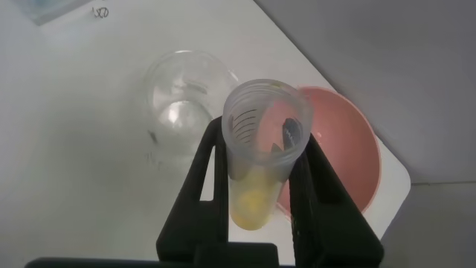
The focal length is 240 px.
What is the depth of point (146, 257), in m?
0.252
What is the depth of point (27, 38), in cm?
27.1
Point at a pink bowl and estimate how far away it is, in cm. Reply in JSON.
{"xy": [343, 132], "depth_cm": 30.5}
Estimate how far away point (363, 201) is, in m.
0.260
